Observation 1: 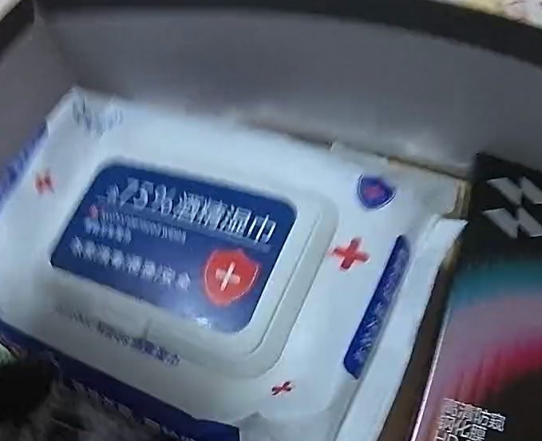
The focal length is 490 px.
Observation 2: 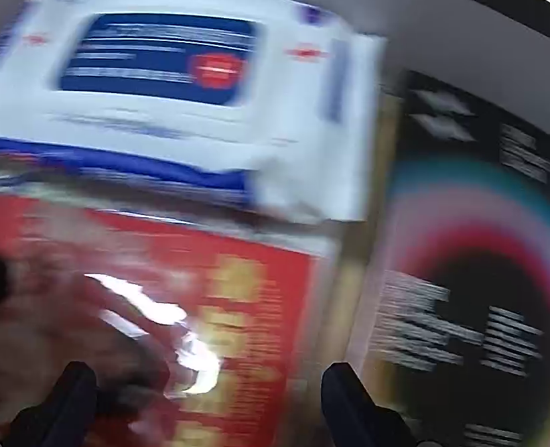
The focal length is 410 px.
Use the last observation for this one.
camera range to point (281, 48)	6 inches
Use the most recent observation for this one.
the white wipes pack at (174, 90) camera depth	6 inches
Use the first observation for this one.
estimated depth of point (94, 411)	6 inches
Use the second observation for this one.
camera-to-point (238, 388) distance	5 inches
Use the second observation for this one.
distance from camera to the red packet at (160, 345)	5 inches
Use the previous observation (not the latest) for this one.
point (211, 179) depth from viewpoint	6 inches
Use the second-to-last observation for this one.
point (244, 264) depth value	6 inches
